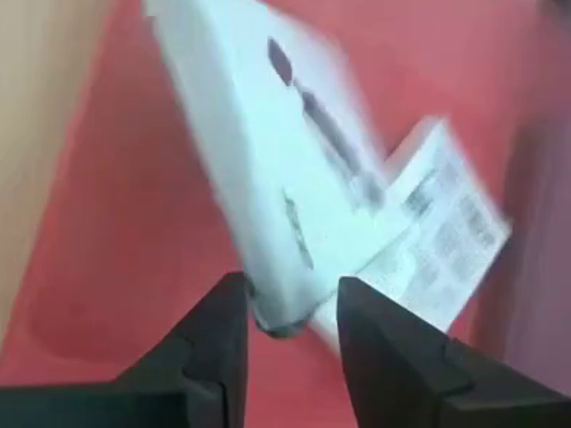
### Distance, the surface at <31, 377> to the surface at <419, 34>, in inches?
About 9.3 in apart.

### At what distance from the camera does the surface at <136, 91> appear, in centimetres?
17.4 cm, roughly.

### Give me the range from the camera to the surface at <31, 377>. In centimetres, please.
15.7 cm from the camera.

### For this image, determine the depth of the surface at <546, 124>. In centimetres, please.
The depth is 28.0 cm.

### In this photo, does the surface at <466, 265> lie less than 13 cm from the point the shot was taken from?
No.

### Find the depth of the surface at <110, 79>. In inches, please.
6.6 in, roughly.

